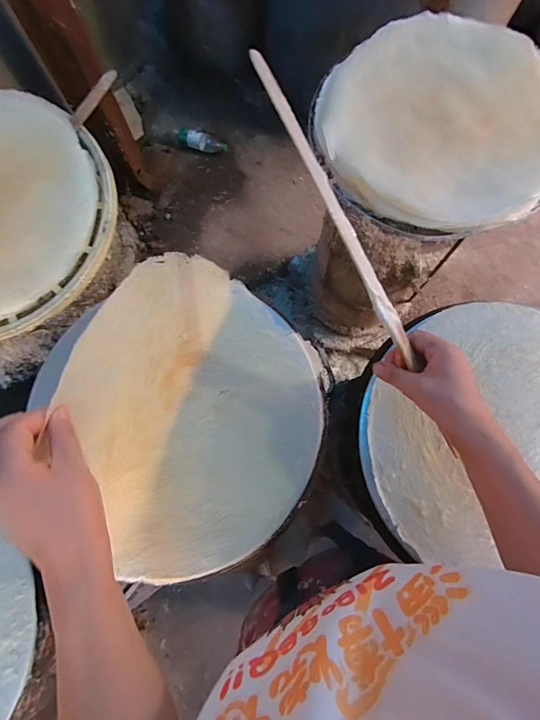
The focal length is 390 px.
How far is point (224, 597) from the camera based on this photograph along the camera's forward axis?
1.235m

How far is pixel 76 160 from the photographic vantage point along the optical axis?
0.573 metres

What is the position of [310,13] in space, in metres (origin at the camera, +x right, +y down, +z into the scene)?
(0.138, -1.185, 1.330)

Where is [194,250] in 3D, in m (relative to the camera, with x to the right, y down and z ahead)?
(-0.293, -0.421, 1.503)

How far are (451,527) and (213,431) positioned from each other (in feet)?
1.025

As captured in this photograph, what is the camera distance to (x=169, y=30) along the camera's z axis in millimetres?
1703

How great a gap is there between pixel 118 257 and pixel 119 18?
1600 millimetres

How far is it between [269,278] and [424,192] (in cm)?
95.3

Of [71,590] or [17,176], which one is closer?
[71,590]

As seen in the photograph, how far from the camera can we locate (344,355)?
124.4 centimetres

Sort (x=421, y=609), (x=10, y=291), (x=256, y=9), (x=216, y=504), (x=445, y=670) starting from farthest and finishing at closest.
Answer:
(x=256, y=9)
(x=10, y=291)
(x=216, y=504)
(x=421, y=609)
(x=445, y=670)

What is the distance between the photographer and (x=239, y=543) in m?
0.453

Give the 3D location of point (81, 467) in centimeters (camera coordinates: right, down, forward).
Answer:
(-14.0, 7.9, 28.8)

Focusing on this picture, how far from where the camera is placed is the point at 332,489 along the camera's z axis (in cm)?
96.5

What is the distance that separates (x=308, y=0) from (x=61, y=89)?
0.866 meters

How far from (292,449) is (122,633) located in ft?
0.818

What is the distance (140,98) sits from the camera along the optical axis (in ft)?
5.399

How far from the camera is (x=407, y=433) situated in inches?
19.83

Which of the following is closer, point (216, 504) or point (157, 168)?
point (216, 504)

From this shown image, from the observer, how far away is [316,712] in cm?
22.0

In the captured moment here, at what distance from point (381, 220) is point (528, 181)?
20.7 centimetres

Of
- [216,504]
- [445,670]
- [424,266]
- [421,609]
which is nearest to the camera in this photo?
[445,670]
